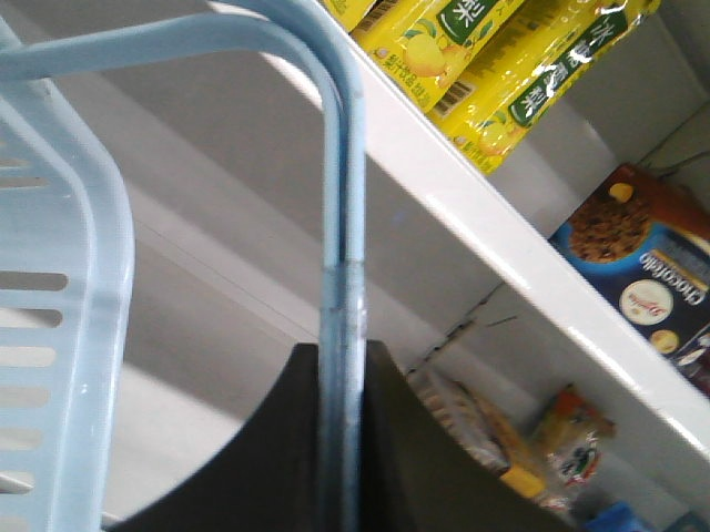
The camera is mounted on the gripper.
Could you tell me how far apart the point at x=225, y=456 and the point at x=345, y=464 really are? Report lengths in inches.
About 1.0 in.
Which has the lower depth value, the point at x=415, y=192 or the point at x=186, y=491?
The point at x=186, y=491.
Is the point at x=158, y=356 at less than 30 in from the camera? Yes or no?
Yes.
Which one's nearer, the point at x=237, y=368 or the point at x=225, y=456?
The point at x=225, y=456.
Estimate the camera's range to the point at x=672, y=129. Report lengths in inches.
About 27.7 in.
